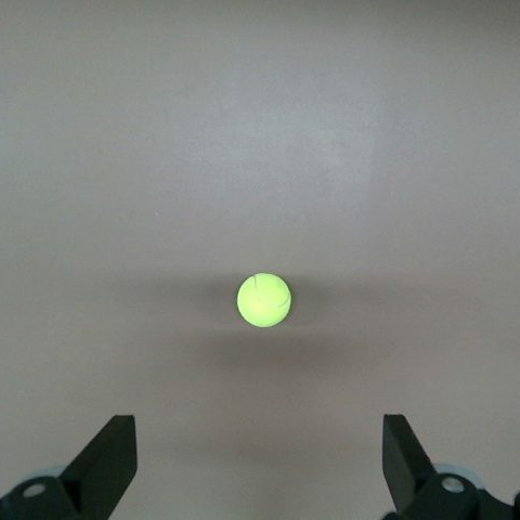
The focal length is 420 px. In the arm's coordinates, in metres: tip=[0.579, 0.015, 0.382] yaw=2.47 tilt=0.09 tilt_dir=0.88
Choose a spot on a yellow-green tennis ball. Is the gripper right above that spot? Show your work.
Yellow-green tennis ball: at (263, 295)
Spot straight below the gripper: (279, 261)
Gap right in the picture ≈ -0.016 m
Gap up in the picture ≈ -0.023 m
Picture right, in the arm's axes = (cos(yaw), sin(yaw)) = (cos(2.47), sin(2.47)) = (-0.783, 0.622)
Picture up, in the arm's axes = (-sin(yaw), cos(yaw)) = (-0.622, -0.783)
Move = gap right × picture right + gap up × picture up = -0.016 × (-0.783, 0.622) + (-0.023) × (-0.622, -0.783) = (0.027, 0.008) m
Target = tip + move = (0.579, 0.015) + (0.027, 0.008) = (0.606, 0.023) m
Distance to move = √(0.027² + 0.008²) = 0.028 m
Lined up (within 0.02 m)? 0.028 ≥ 0.02, so no
